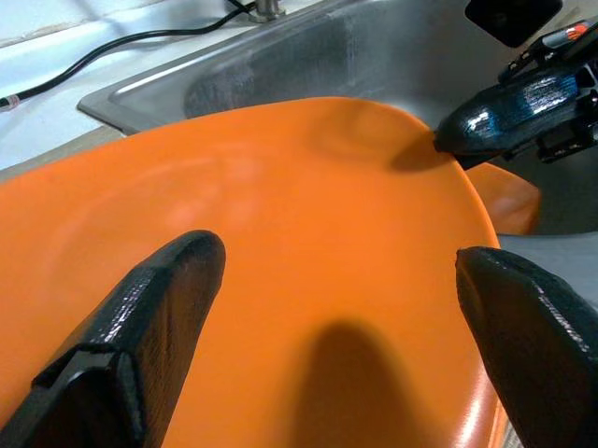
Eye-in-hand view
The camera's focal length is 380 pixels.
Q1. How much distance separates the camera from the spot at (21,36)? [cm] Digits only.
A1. 32.1

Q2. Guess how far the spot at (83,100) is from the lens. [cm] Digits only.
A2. 30.7

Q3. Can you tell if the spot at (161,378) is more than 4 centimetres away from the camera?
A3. yes

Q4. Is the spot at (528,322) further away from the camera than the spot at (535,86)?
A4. no

